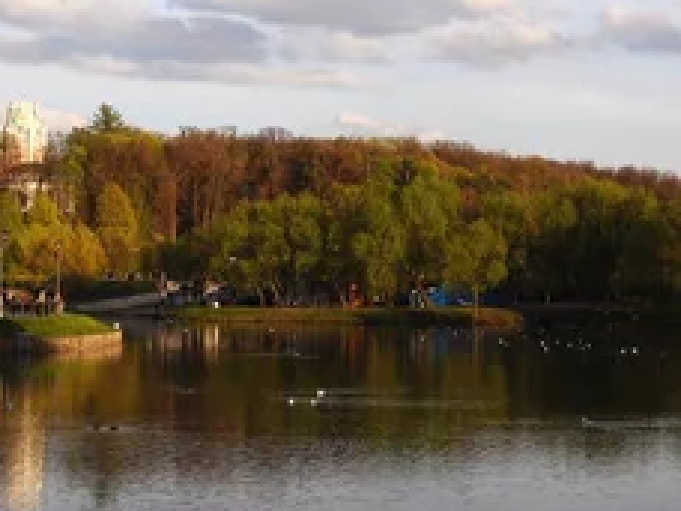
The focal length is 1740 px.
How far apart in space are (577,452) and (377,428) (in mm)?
8456

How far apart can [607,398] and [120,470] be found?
97.3 feet

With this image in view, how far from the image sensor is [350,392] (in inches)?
2891

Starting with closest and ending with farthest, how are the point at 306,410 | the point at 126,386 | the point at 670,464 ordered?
the point at 670,464, the point at 306,410, the point at 126,386

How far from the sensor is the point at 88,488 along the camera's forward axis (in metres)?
44.0

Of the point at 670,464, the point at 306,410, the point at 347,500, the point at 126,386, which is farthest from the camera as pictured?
the point at 126,386

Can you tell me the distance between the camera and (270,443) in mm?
53922

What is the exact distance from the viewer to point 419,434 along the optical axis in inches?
2238

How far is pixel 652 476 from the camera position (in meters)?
47.1

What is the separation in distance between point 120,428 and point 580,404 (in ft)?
65.4

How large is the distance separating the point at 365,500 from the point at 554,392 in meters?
33.8

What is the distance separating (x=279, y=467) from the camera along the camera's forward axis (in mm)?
47982

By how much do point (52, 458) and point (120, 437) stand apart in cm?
573

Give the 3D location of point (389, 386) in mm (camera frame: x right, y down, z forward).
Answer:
(2188, 5833, 77235)

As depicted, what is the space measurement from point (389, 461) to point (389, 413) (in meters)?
14.3

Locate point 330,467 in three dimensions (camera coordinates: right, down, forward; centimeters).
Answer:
(-29, 586, 4811)

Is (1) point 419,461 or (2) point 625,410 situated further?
(2) point 625,410

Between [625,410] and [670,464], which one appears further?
[625,410]

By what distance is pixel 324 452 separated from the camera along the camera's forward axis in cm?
5158

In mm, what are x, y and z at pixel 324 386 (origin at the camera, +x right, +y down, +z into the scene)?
(-729, 5828, 77178)

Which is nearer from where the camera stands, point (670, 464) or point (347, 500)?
point (347, 500)

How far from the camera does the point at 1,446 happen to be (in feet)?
172

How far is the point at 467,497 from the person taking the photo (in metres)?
42.9
